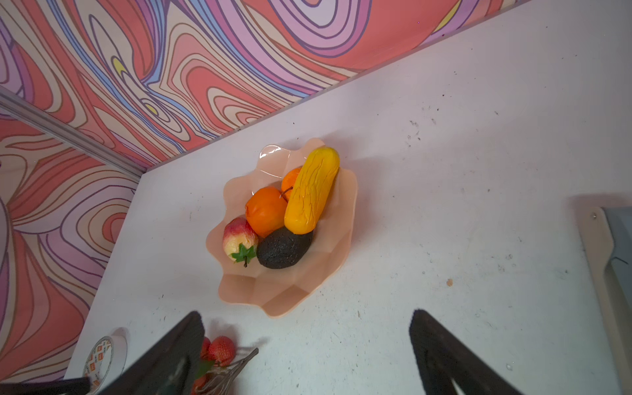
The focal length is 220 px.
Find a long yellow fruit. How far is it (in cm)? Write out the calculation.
Pixel: (314, 180)
Edge pixels: (295, 233), (327, 147)
Size in pixels = sqrt((327 - 295)^2 + (233 - 147)^2) = 92 px
True size: about 11.7 cm
Distance = focal length * true size / size in pixels = 220 * 11.7 / 92 = 28.0 cm
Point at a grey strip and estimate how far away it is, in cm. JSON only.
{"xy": [93, 147], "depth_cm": 67.3}
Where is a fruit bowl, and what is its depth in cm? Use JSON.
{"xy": [275, 290], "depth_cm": 30.7}
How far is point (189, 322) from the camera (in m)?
0.09
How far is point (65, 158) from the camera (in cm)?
62.5
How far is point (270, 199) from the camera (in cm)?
33.3
